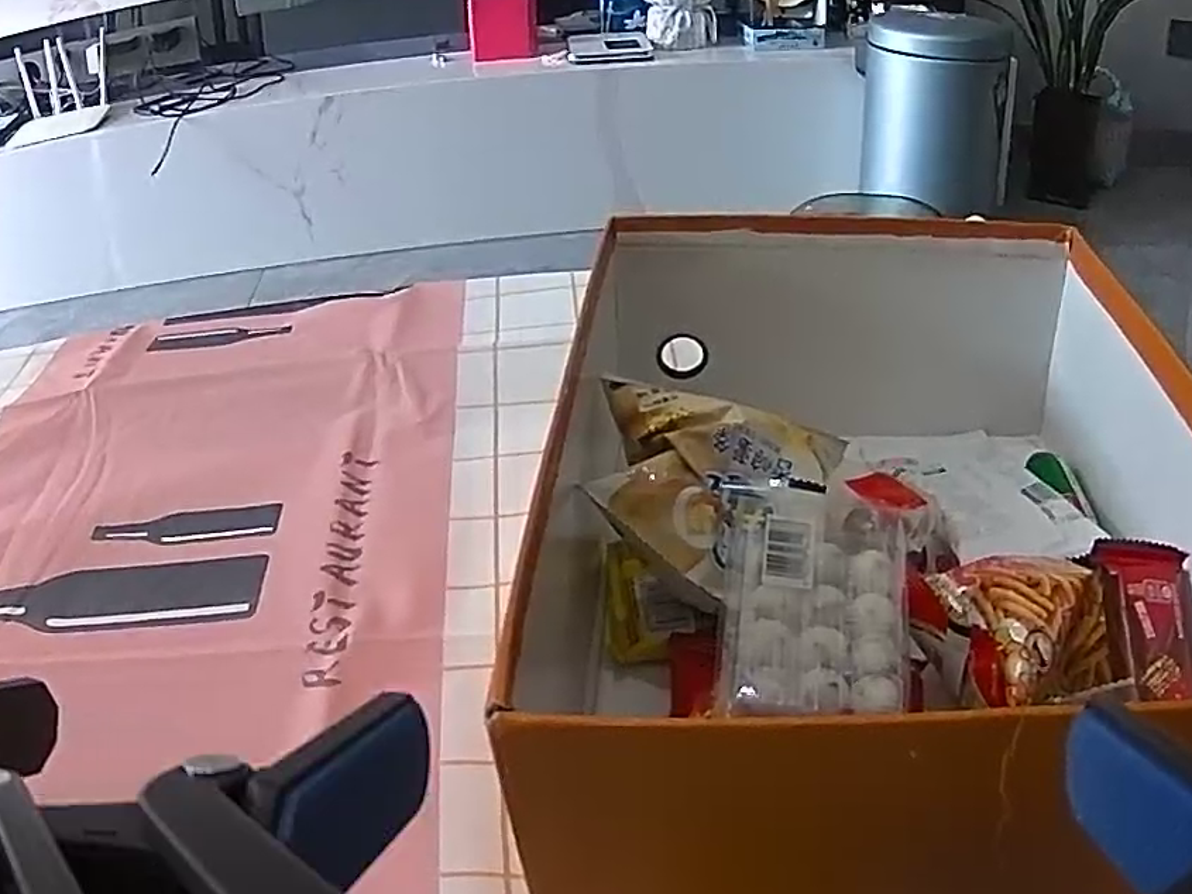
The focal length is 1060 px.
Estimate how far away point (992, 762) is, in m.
0.217
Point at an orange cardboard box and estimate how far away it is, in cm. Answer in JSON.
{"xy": [910, 821], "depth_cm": 22.7}
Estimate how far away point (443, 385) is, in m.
0.533
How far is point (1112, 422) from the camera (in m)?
0.412
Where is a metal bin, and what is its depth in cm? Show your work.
Position in the image: (931, 107)
Endpoints: (863, 106), (1004, 118)
Apparent size = √((1004 - 863)² + (118 - 106)²) = 142 px
Physical size ≈ 23.5 cm
Distance from the camera = focal length · physical size / apparent size = 1060 · 23.5 / 142 = 175.4 cm
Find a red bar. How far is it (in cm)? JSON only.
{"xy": [1157, 623], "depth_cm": 31.2}
